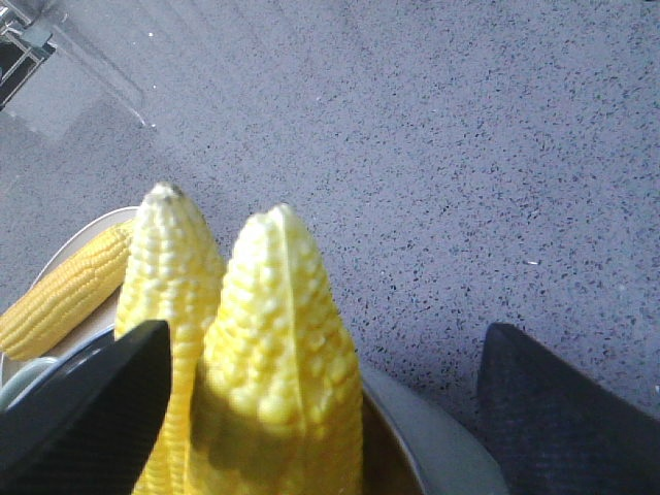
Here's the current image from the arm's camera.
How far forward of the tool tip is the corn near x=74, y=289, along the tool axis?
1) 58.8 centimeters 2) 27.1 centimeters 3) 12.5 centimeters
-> 2
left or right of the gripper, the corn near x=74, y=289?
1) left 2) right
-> 1
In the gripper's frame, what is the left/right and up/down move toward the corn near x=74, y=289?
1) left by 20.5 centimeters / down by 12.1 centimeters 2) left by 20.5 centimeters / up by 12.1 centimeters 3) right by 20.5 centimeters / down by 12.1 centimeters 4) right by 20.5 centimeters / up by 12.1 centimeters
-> 1
